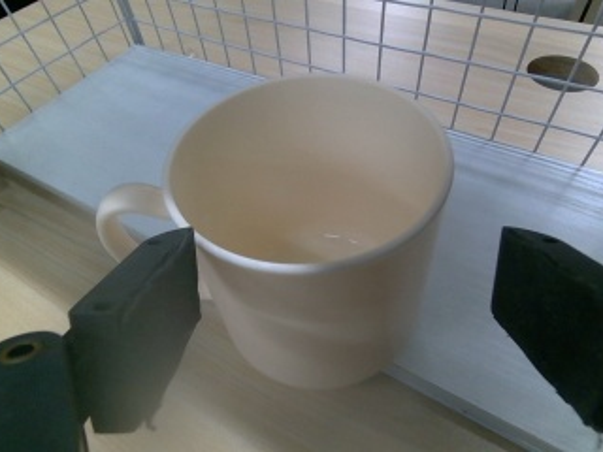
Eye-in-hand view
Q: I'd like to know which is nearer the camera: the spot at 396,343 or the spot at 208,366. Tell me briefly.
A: Looks like the spot at 396,343.
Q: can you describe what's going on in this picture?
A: a pale cream mug sits between two dark gripper fingers, close to the camera. behind it there's a light grey flat surface with a wire grid along its edge, and light wood-look surfaces are visible around it.
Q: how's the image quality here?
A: a bit soft and hazy
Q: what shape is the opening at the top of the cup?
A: it's round.
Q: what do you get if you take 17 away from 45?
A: 45 minus 17 is 28.
